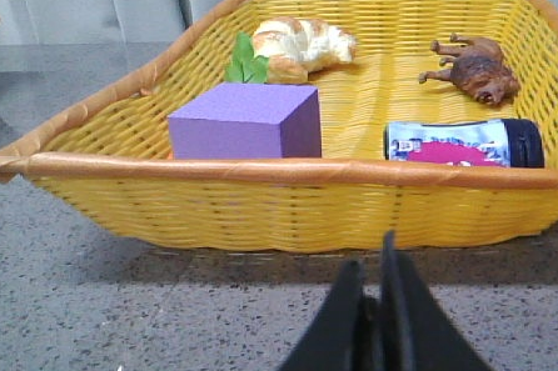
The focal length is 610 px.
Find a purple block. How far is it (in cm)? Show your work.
Location: (237, 120)
Endpoints: (169, 120), (319, 120)
Span in the image = 319 - 169 = 150 px
Physical span: about 8.0 cm
Distance = focal length * physical span / span in the image = 610 * 8.0 / 150 = 32.5 cm
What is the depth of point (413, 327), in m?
0.086
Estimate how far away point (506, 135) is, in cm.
30.8
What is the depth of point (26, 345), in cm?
26.0
